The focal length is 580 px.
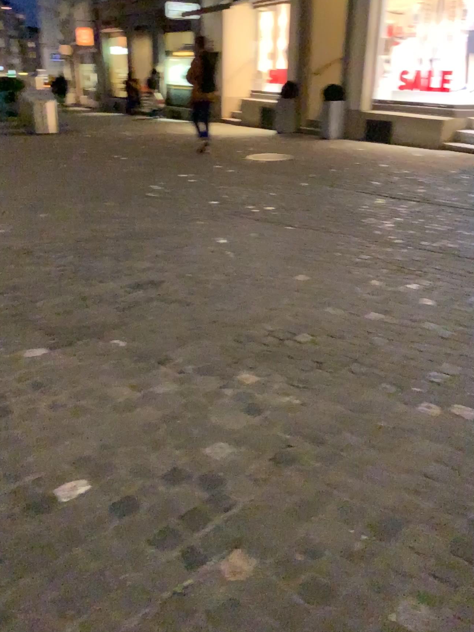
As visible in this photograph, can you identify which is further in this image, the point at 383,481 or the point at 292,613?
the point at 383,481

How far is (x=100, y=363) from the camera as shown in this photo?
267cm

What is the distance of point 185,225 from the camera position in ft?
16.0

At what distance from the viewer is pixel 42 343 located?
2.87 metres

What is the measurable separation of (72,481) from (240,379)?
2.81ft

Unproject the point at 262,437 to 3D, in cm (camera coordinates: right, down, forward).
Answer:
(9, 44, 213)

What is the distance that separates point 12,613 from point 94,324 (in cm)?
175

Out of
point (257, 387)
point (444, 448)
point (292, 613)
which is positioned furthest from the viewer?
point (257, 387)

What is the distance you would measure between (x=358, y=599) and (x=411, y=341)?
5.20 feet

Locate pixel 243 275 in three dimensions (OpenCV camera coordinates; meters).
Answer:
(0.04, -0.26, 3.74)

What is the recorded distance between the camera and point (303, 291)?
137 inches

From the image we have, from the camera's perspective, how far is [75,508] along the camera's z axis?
5.90 ft

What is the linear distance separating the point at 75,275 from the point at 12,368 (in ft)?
4.00

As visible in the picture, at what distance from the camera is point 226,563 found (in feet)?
5.23

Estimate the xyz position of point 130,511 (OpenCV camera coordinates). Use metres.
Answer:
(-0.32, 0.59, 1.78)

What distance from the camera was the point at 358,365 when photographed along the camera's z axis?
103 inches

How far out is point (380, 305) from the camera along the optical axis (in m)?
3.27

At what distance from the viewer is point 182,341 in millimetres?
2866

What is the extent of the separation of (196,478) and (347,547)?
0.54 m

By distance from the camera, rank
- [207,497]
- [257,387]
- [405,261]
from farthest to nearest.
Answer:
1. [405,261]
2. [257,387]
3. [207,497]

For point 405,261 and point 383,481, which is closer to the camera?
point 383,481

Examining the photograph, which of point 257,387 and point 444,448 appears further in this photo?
point 257,387

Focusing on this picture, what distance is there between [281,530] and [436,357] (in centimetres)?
134
